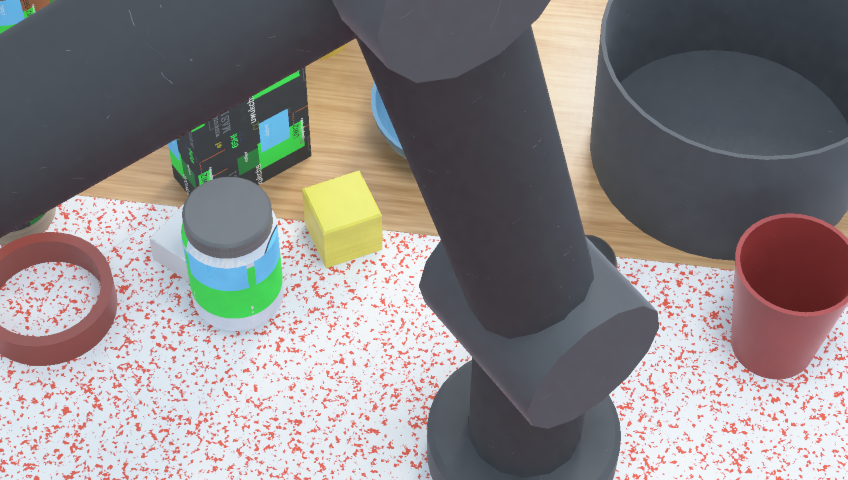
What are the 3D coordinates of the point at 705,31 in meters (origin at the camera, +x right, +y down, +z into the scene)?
(0.208, -0.154, 1.271)

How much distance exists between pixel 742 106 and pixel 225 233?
41.3 cm

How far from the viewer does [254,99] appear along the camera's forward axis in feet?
3.744

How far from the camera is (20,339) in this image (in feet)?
3.636

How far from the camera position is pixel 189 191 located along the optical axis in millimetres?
1200

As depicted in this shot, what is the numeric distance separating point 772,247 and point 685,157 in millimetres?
81

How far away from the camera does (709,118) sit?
1.248 m

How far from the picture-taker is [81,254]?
3.793ft

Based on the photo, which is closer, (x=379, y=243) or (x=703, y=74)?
(x=379, y=243)

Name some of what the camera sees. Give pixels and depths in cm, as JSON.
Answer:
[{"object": "jar", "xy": [232, 253], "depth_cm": 106.8}]

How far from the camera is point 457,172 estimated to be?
0.749 meters

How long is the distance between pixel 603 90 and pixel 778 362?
21.4 cm

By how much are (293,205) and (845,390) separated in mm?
395

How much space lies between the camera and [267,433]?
109.7 cm

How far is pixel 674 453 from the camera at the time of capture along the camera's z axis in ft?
3.579

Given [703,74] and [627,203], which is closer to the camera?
[627,203]

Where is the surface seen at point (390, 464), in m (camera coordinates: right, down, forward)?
(-0.021, 0.142, 1.084)

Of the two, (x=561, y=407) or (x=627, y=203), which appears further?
(x=627, y=203)
